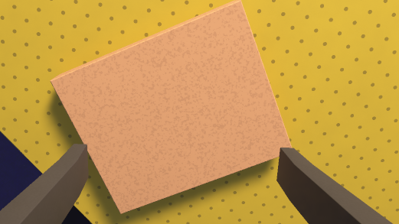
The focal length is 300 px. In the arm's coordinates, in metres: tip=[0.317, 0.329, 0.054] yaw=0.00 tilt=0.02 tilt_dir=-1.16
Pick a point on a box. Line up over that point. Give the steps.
Box: pixel (175, 108)
Where the gripper would land: (176, 103)
Gap right in the image: about 0.000 m
Gap up in the image: about -0.005 m
Image right, in the arm's axes = (cos(yaw), sin(yaw)) = (cos(0.00), sin(0.00)) = (1.000, 0.000)
Image up, in the arm's axes = (-sin(yaw), cos(yaw)) = (0.000, 1.000)
Move = gap right * image right + gap up * image up = 0.000 * (1.000, 0.000) + (-0.005) * (0.000, 1.000) = (0.000, -0.005) m
Goal = tip + move = (0.317, 0.329) + (0.000, -0.005) = (0.317, 0.324) m
Distance to move = sqrt(0.000^2 + (-0.005)^2) = 0.005 m
Lined up before the move (within 0.02 m)? 0.005 < 0.02, so yes
